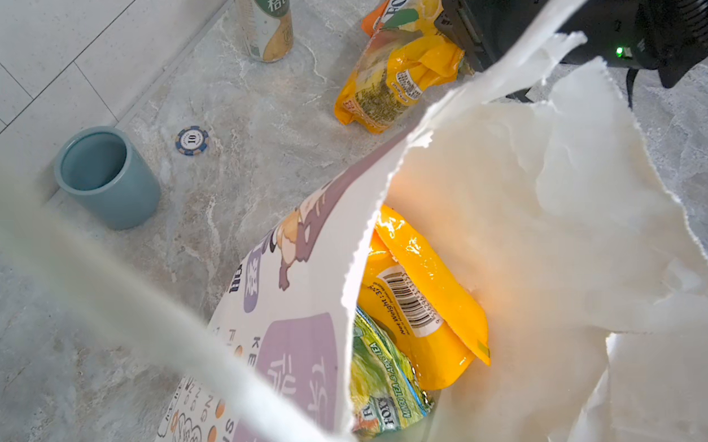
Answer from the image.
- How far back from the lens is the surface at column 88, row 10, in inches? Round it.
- 17 inches.
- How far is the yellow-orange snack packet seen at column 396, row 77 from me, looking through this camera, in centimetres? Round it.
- 41 centimetres.
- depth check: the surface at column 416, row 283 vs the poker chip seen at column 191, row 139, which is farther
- The poker chip seen at column 191, row 139.
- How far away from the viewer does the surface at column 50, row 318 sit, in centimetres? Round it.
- 36 centimetres.
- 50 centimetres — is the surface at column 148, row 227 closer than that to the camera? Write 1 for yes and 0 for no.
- 1
